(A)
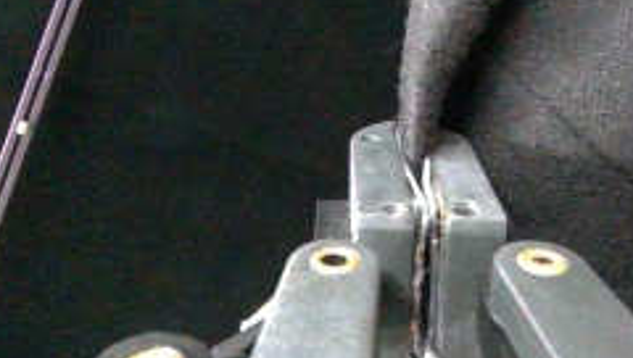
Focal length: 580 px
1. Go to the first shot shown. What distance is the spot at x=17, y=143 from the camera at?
approximately 1079 mm
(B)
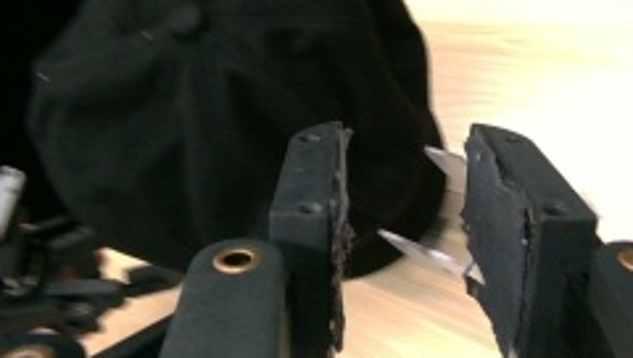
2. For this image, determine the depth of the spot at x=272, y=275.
approximately 71 mm
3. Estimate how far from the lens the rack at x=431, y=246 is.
approximately 409 mm
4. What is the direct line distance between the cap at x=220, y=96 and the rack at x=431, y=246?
approximately 219 mm
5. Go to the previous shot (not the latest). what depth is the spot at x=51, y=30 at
approximately 1035 mm
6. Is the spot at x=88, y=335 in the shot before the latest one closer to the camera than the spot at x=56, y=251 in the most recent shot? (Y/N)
N
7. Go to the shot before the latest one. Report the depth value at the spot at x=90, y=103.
approximately 1131 mm
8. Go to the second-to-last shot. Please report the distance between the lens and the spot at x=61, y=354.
approximately 1295 mm
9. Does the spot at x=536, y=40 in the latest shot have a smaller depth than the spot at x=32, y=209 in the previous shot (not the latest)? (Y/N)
Y
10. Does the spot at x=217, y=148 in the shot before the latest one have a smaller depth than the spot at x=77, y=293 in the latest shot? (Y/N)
N
